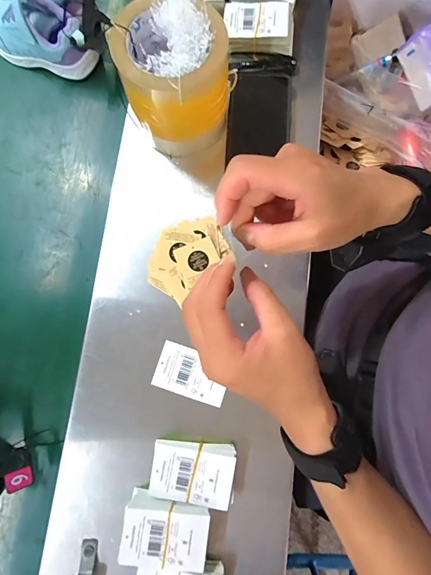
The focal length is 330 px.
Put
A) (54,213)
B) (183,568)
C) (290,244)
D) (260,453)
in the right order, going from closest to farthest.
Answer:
(290,244)
(183,568)
(260,453)
(54,213)

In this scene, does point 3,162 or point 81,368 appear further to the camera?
point 3,162

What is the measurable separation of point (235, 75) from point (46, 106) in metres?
0.251

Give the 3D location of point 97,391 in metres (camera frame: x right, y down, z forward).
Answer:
(-0.126, 0.110, 0.370)

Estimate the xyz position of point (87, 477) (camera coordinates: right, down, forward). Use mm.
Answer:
(-130, 192, 359)

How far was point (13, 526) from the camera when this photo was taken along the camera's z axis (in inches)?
14.86

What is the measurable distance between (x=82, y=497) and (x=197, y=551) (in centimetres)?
12.7

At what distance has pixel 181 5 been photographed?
0.919ft

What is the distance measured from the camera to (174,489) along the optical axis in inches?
13.35

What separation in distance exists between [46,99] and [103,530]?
1.682 feet

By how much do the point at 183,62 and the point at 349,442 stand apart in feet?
1.104

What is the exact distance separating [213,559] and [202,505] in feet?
0.203

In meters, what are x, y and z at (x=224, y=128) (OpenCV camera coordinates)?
(0.012, -0.192, 0.389)

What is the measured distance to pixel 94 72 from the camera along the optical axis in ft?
1.427

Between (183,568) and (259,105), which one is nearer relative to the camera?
(183,568)

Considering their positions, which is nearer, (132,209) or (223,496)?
(223,496)

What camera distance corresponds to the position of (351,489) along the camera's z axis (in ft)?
0.808

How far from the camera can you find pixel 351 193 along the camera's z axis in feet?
0.685

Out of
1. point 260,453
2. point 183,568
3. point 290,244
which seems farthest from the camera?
point 260,453

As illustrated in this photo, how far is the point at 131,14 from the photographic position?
1.008ft

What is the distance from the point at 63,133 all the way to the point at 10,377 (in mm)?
308

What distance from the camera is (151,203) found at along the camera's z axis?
1.306 feet

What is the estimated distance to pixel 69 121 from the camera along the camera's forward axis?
17.05 inches
